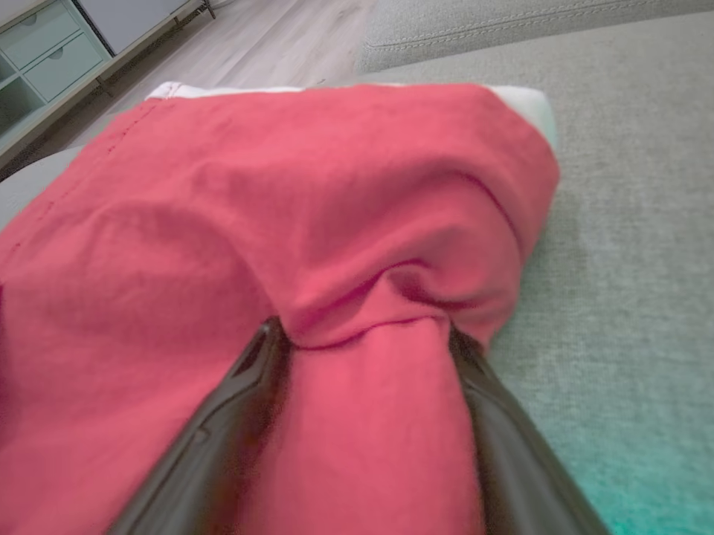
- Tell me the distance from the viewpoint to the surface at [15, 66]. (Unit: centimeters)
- 152.6 cm
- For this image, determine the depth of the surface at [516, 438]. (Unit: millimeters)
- 64 mm
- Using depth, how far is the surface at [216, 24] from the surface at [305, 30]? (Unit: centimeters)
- 107.5 cm
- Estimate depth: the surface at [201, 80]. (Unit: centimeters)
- 167.7 cm
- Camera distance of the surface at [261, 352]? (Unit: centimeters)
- 8.8 cm
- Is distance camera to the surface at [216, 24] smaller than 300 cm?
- yep
